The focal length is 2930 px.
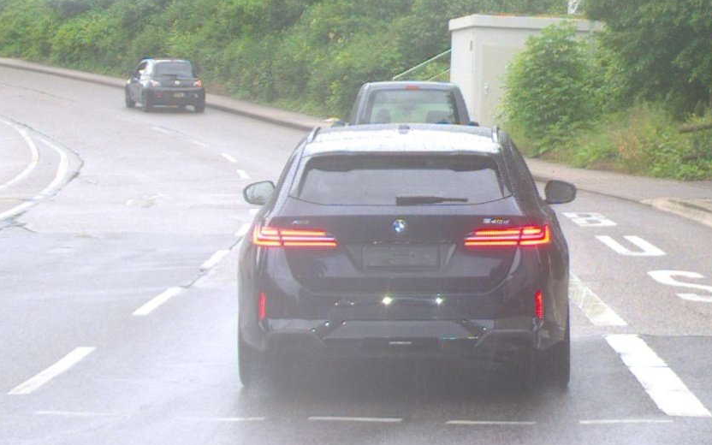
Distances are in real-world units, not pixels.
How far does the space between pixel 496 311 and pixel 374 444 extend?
0.97 metres

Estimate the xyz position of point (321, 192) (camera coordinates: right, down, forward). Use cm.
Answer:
(-19, -16, 1564)

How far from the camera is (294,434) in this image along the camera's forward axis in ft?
50.5

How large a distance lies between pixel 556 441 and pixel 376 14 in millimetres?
64345

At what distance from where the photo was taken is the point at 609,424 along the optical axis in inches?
609

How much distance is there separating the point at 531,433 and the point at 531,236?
103cm

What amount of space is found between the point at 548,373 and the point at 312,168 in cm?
172

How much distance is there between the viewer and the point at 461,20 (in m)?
73.8

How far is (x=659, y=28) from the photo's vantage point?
181ft

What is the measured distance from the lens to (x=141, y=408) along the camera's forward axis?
15.4 meters

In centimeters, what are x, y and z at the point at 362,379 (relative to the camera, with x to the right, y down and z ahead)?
(4, 83, 1554)

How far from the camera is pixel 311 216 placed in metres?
15.6

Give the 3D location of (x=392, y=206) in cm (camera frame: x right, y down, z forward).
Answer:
(19, -8, 1552)

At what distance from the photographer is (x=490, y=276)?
50.8ft

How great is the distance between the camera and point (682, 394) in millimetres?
17172

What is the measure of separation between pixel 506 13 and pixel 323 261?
5834cm

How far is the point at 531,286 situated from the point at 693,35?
3888cm

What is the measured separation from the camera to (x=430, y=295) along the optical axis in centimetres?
1550
